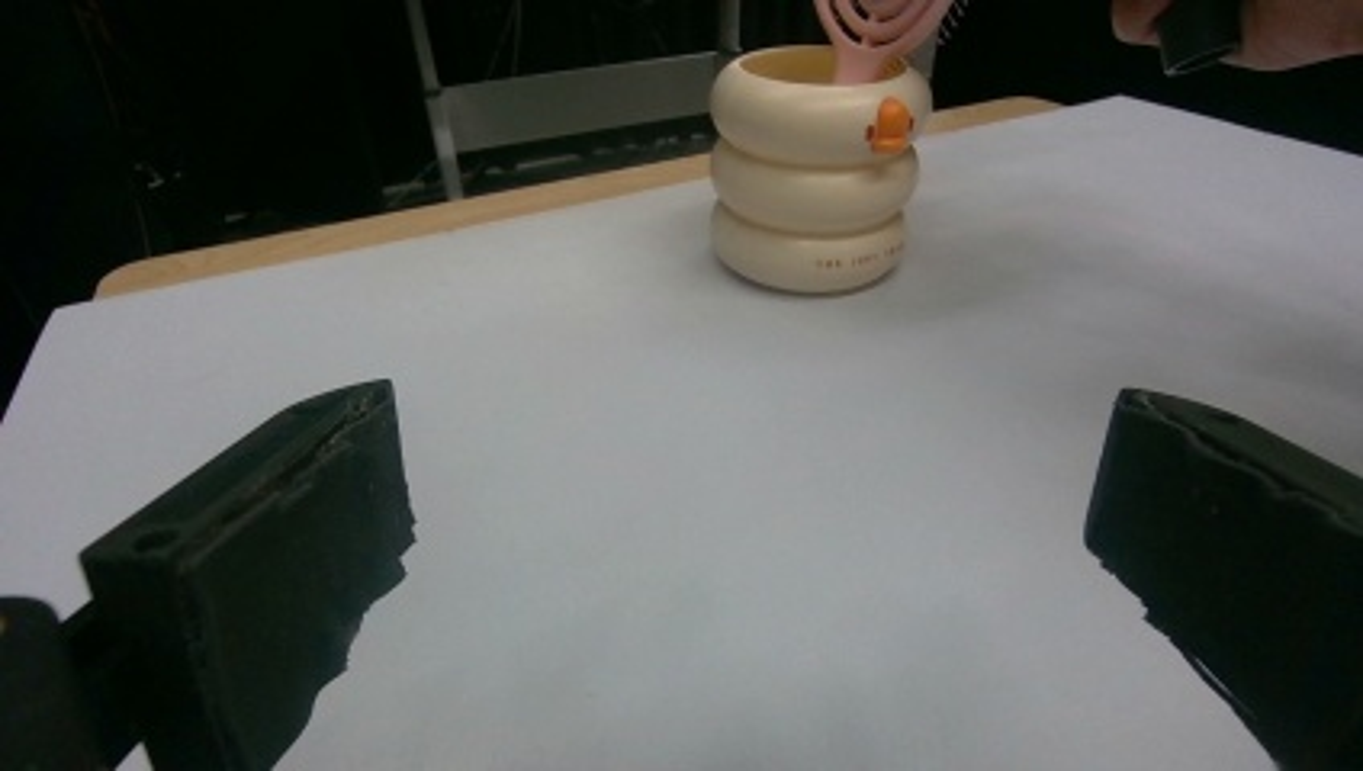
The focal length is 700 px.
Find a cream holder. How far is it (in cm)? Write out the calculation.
Position in the image: (814, 159)
Endpoints: (712, 168), (917, 168)
Span in pixels = 917 - 712 = 205 px
Real span ≈ 9.7 cm
Depth = focal length * real span / span in pixels = 700 * 9.7 / 205 = 33.1 cm
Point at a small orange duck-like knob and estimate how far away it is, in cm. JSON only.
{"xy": [888, 133], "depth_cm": 29.8}
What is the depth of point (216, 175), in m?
1.621
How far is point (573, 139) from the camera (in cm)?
191.1
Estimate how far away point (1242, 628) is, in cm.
6.7
